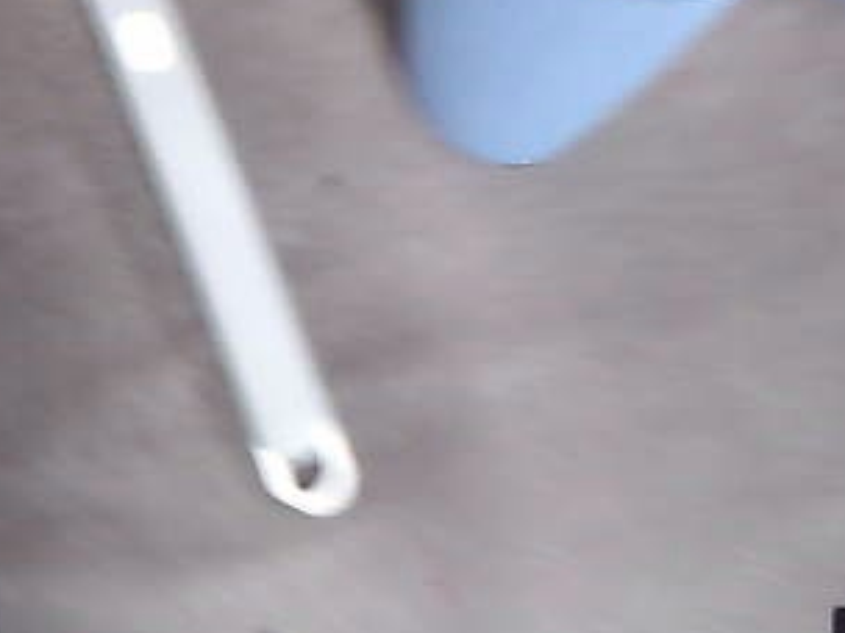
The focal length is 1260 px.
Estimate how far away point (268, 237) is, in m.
0.33
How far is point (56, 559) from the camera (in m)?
0.29
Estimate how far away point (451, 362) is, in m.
0.33
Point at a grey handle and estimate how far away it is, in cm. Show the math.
Pixel: (304, 459)
Edge pixels: (171, 219), (249, 189)
Size in the image = sqrt((249 - 171)**2 + (219 - 189)**2) = 84 px
Actual size ~ 2.1 cm
Depth = focal length * actual size / size in the image = 1260 * 2.1 / 84 = 31.5 cm
